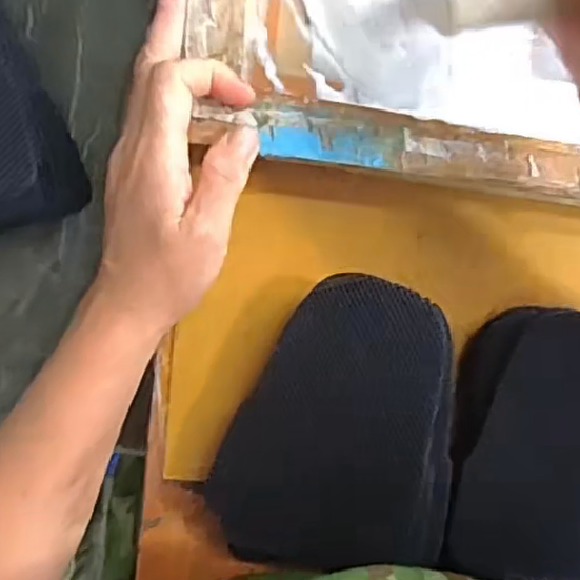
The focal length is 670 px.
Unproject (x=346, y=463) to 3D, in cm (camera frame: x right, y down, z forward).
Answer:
(3.1, 9.2, 34.4)

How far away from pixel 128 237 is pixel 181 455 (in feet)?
0.401

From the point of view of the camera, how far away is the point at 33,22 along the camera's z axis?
0.402 metres

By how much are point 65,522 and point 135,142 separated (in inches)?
7.31

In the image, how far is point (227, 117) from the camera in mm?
332

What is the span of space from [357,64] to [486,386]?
0.181 m

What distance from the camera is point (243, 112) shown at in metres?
0.332

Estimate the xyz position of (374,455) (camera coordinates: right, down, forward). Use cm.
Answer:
(4.5, 8.7, 34.1)

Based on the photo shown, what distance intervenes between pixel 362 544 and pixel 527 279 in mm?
169

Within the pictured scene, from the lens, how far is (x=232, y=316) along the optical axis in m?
0.368

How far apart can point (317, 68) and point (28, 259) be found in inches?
7.63

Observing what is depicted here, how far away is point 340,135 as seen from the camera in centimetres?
33.3

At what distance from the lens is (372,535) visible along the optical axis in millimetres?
341

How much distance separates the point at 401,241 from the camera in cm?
36.6

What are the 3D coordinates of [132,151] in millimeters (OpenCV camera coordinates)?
(-67, -60, 312)

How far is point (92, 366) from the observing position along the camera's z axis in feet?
1.079

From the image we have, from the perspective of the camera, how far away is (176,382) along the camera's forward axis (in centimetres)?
36.4
